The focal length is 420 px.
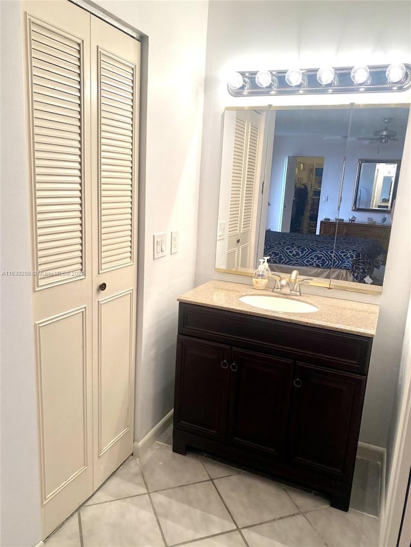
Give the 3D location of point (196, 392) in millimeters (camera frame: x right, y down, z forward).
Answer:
(-44, 612, 2127)

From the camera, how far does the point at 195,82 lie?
2248 mm

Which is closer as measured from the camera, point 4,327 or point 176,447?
point 4,327

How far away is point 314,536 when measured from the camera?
1.77 metres

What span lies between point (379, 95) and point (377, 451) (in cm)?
186

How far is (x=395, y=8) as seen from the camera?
1.92m

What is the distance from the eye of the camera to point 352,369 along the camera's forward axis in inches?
70.7

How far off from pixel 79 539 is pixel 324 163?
205cm

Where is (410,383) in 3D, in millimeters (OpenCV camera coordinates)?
(724, 390, 1465)

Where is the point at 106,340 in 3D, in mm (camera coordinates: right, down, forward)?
(-438, 297, 1844)

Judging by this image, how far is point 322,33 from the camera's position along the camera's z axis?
6.79ft

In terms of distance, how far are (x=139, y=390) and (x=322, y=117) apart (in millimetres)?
1687

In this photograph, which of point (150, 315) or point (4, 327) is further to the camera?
point (150, 315)

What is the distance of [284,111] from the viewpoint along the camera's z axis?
2.21 metres

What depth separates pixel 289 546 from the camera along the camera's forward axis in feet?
5.61

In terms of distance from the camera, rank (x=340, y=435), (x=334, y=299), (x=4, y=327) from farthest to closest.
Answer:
(x=334, y=299) → (x=340, y=435) → (x=4, y=327)

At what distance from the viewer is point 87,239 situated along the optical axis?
1631 mm

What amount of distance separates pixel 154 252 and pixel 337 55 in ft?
4.38

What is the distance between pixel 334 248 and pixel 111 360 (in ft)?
4.16

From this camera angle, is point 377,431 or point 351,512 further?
point 377,431

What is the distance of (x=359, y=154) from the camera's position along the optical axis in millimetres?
2078

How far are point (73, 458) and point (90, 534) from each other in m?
0.31

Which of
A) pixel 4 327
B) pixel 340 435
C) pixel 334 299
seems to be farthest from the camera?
pixel 334 299
